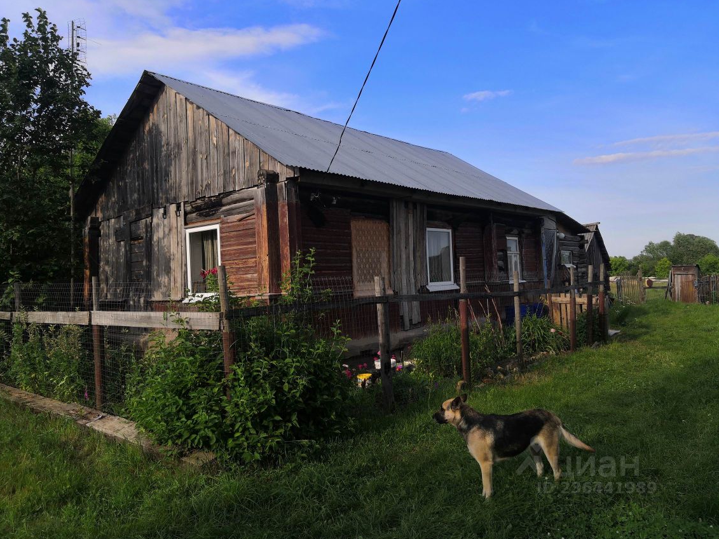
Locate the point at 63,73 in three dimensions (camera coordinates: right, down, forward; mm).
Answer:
(-6078, -4024, 10365)

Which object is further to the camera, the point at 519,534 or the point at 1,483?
the point at 1,483

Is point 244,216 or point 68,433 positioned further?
point 244,216

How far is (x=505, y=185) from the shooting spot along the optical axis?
1731cm

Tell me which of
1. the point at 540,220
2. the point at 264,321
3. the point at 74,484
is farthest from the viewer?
the point at 540,220

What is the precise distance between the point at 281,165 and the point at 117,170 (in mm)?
5889

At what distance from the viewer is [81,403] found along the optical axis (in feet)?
21.0

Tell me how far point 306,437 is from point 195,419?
0.99 metres

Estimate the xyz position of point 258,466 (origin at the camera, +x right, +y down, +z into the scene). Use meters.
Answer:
(-0.84, 1.63, 4.16)

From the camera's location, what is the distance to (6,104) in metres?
9.65

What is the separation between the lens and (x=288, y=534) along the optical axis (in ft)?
10.6

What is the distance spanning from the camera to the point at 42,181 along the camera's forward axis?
34.6ft

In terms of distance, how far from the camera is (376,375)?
7.11 metres

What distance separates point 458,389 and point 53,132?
10140 mm

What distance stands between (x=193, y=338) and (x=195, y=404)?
0.65 meters

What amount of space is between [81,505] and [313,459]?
1.77 m

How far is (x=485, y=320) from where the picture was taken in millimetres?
11703

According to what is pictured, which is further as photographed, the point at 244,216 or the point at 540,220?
the point at 540,220

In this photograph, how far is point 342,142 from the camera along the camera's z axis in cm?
1210

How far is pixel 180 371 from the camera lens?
446 cm

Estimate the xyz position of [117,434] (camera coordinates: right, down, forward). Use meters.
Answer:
(-2.31, 1.58, 4.82)

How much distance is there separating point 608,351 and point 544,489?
635 centimetres

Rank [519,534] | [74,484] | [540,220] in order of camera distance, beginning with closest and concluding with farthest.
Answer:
[519,534] < [74,484] < [540,220]
